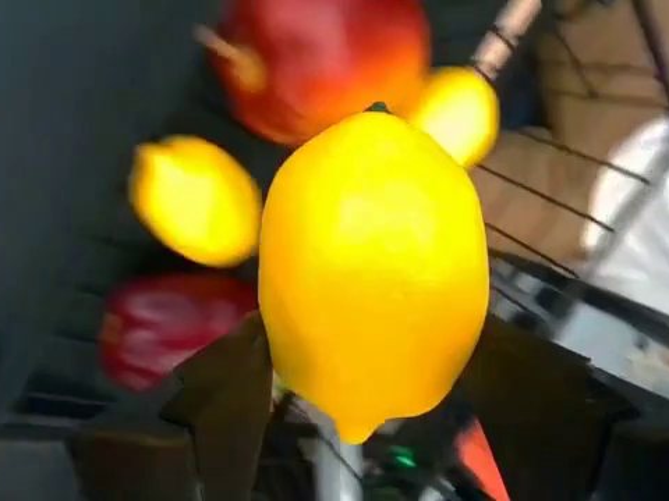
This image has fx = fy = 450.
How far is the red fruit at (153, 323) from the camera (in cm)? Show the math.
True span ≈ 7.2 cm
Edge pixels: (102, 359), (224, 275)
Span in pixels = √((224 − 102)² + (359 − 275)²) = 148 px
Depth = focal length × true span / span in pixels = 450 × 7.2 / 148 = 21.9 cm
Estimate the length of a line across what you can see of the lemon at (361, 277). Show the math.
True span ≈ 4.7 cm
Edge pixels: (259, 296), (487, 255)
Span in pixels = √((487 − 259)² + (296 − 255)²) = 232 px
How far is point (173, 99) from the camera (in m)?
0.208
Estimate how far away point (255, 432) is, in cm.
8.9
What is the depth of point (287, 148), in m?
0.246
